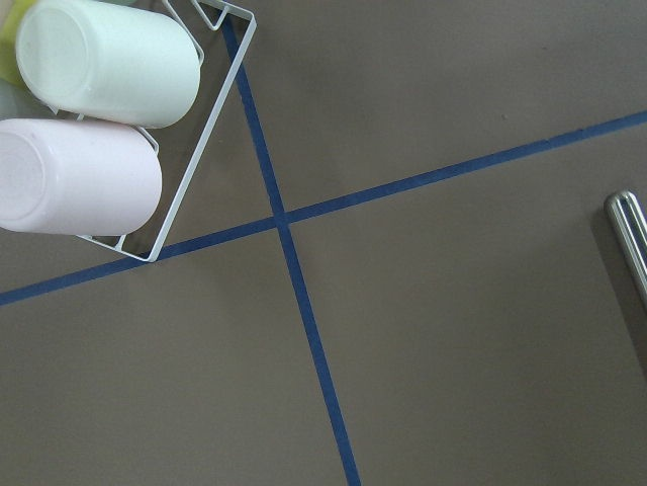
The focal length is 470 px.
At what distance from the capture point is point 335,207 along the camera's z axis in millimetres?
397

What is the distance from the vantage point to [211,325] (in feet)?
1.275

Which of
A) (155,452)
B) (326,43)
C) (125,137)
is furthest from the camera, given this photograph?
(326,43)

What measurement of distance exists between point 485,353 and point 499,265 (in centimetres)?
7.3

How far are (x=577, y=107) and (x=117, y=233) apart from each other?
1.245 feet

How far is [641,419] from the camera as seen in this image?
37.7 cm

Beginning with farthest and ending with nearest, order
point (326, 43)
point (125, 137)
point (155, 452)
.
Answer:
point (326, 43) → point (155, 452) → point (125, 137)

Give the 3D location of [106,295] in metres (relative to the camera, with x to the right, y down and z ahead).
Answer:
(-0.181, 0.041, 0.392)

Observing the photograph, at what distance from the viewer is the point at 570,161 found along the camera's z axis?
15.64 inches

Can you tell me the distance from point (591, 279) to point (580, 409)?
0.105 metres

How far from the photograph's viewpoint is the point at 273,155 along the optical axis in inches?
15.79

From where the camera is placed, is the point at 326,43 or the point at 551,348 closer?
the point at 551,348

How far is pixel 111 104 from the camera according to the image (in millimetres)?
265

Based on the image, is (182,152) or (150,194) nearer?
(150,194)

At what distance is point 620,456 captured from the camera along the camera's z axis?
1.229ft

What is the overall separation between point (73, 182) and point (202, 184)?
160mm

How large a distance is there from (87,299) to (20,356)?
7.2 cm

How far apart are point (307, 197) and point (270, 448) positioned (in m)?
0.206

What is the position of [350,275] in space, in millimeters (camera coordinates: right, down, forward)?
(22, 25, 391)

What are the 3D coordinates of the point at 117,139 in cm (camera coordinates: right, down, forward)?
(-12.3, -6.4, 28.1)

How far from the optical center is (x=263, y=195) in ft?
1.306

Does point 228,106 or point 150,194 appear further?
point 228,106

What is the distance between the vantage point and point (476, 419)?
37.9cm
